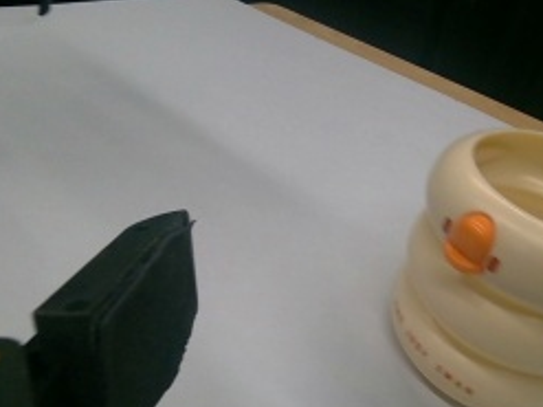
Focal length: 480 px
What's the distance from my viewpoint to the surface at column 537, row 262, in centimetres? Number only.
14.7
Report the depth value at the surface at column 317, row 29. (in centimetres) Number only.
67.0
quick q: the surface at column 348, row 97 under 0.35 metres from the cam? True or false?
false
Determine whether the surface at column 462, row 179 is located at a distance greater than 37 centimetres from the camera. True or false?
false
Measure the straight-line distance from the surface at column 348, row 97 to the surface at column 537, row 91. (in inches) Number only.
71.7
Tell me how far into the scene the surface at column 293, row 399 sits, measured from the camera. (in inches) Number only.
8.0
